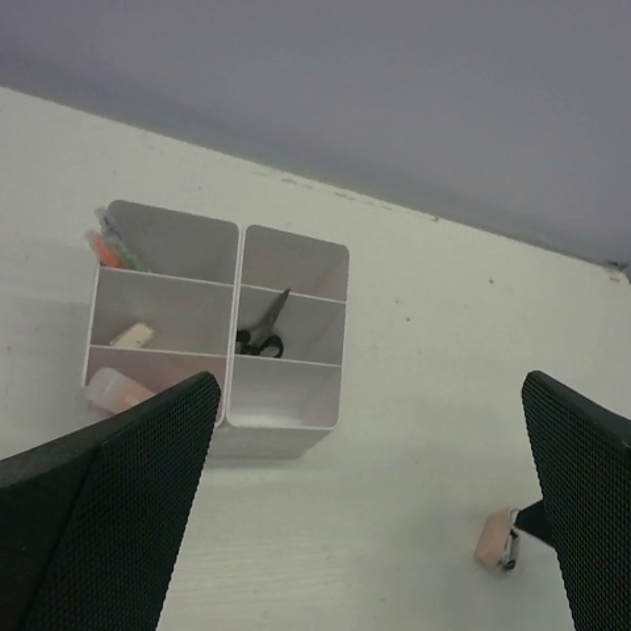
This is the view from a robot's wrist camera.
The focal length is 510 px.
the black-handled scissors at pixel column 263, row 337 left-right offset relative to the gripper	Left by 104 mm
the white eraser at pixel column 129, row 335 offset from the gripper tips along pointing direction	174 mm
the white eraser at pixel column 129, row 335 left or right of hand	Left
